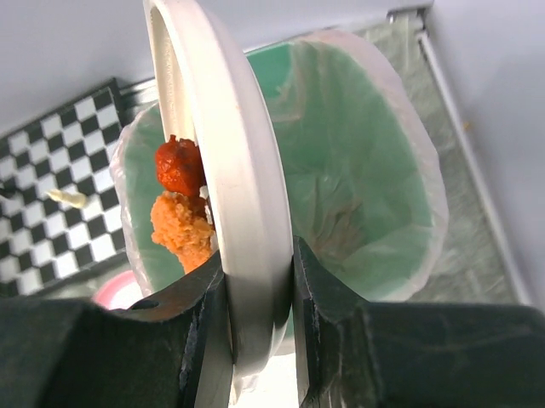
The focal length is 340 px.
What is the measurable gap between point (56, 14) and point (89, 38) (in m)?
0.051

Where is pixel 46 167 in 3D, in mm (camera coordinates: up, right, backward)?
(60, -404, -574)

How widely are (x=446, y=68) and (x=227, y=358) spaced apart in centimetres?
54.8

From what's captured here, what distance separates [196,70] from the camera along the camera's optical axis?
0.095m

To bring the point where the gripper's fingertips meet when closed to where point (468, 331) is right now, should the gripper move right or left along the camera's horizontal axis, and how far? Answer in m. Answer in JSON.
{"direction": "right", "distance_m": 0.023}

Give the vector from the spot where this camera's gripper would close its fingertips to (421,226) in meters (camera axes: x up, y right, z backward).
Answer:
(0.003, 0.098, -0.069)

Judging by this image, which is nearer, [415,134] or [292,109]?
[415,134]

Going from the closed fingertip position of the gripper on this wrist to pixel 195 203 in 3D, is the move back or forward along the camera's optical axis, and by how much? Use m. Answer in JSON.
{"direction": "forward", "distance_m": 0.021}

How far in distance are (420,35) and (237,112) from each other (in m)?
0.541

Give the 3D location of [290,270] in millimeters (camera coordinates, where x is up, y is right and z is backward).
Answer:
(-22, 4, -109)

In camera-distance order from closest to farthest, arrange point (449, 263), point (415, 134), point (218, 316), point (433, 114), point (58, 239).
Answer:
1. point (218, 316)
2. point (415, 134)
3. point (449, 263)
4. point (433, 114)
5. point (58, 239)

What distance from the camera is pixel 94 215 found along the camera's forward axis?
53.9cm

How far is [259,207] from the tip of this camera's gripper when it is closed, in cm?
5.9

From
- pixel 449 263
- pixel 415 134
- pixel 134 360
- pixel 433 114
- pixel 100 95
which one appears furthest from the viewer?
pixel 100 95

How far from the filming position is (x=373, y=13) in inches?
20.95

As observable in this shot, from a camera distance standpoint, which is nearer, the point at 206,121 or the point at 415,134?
the point at 206,121

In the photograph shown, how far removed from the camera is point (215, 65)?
0.096 m

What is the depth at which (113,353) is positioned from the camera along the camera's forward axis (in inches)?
1.63

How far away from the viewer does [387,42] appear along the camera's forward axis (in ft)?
1.717

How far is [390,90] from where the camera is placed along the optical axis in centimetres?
23.7

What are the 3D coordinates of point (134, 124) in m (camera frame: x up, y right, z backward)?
(0.064, -0.119, -0.272)

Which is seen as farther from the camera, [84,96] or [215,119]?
[84,96]

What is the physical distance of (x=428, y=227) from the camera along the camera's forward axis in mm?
212

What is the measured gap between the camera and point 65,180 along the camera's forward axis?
1.844ft

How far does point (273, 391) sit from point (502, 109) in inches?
17.94

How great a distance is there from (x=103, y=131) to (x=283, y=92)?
405mm

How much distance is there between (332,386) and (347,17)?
0.598 m
